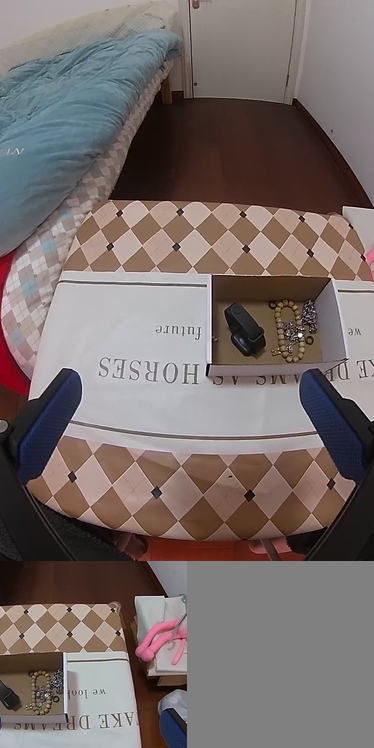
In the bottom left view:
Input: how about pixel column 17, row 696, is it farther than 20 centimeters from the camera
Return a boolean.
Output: true
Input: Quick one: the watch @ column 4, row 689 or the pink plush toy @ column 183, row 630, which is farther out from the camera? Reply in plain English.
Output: I think the pink plush toy.
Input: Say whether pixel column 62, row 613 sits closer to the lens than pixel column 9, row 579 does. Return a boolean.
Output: true
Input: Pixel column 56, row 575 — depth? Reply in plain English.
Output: Around 133.0 centimeters.
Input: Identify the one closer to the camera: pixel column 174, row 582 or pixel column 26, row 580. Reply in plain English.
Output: That's pixel column 174, row 582.
